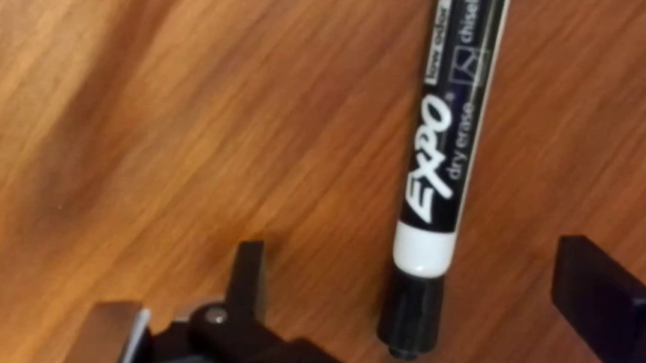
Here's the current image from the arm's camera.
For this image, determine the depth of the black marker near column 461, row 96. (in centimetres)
14.0 cm.
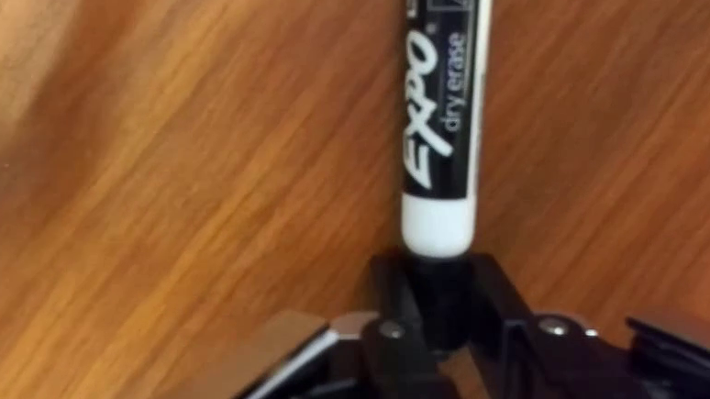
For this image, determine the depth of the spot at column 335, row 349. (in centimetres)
11.8 cm.
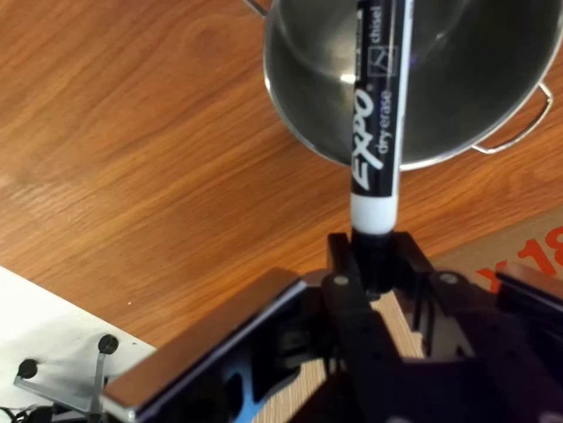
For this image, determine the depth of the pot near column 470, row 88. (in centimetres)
16.6 cm.
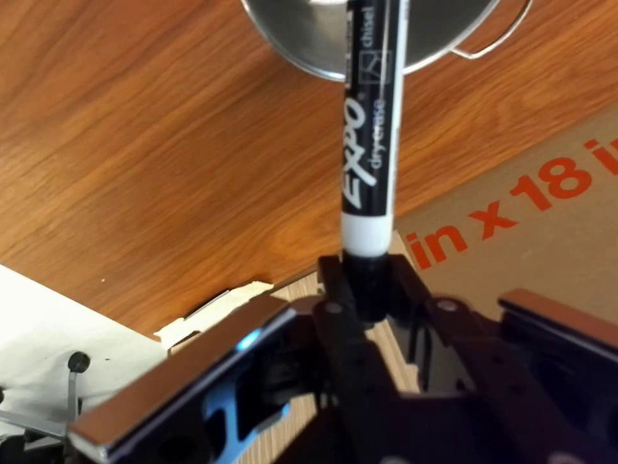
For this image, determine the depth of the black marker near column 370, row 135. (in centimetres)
13.5 cm.
